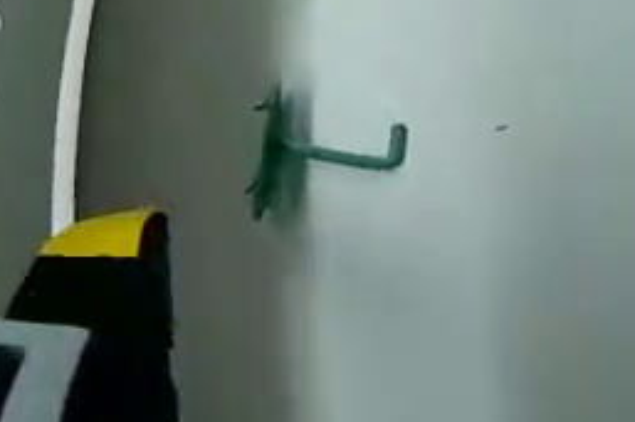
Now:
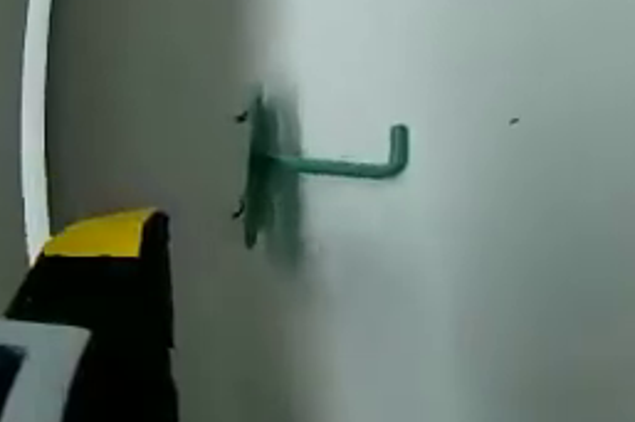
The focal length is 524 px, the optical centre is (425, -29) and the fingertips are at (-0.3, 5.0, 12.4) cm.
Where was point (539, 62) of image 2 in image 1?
[534, 76]
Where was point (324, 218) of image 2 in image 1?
[329, 202]
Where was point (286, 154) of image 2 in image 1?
[298, 141]
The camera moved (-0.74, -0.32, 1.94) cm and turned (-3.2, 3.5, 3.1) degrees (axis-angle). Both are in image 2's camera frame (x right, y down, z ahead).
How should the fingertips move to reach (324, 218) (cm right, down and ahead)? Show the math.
Same point in image 1: (329, 202)
Lens distortion: large, but it mostly cancels out here
Without the rotation = (329, 202) rotated by (3.2, -3.5, -3.1) degrees = (310, 176)
Parallax in y = 176 - 218 = -42 px
Pixels from centre = 176 - (-29) = 205 px
Depth = (focal length · move down - pixels from centre · move ahead) / parallax = (524 · (-0.32) - 205 · 1.94) / (-42) = (-167.68 - 397.7) / (-42) = -565.38 / (-42) = 13.5 cm
Right of the camera ≈ -2.9 cm
Down from the camera ≈ 7.0 cm
From the fingertips = (right, down, depth) - fingertips = (-2.9, 7.0, 13.5) - (-0.3, 5.0, 12.4) = (-2.6, 2.0, 1.1) cm
Between the fingers? no
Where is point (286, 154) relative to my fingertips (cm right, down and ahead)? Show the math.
Same point in image 1: (298, 141)
Lens distortion: large, but it mostly cancels out here
Without the rotation = (298, 141) rotated by (3.2, -3.5, -3.1) degrees = (275, 119)
Parallax in y = 119 - 154 = -35 px
Pixels from centre = 119 - (-29) = 148 px
Depth = (focal length · move down - pixels from centre · move ahead) / parallax = (524 · (-0.32) - 148 · 1.94) / (-35) = (-167.68 - 287.12) / (-35) = -454.8 / (-35) = 13.0 cm
Right of the camera ≈ -3.7 cm
Down from the camera ≈ 4.9 cm
From the fingertips = (right, down, depth) - fingertips = (-3.7, 4.9, 13.0) - (-0.3, 5.0, 12.4) = (-3.4, -0.1, 0.6) cm
Between the fingers? maybe
